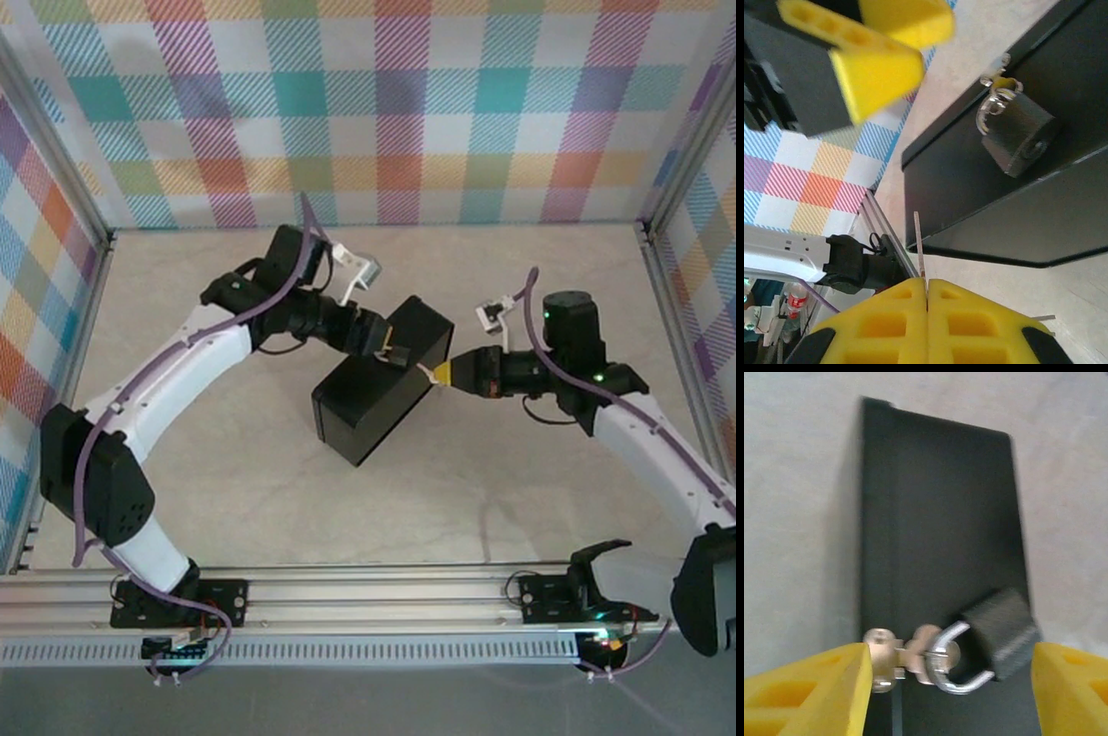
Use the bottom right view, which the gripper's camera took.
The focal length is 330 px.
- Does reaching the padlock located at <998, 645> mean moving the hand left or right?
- right
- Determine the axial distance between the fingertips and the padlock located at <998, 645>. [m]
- 0.033 m
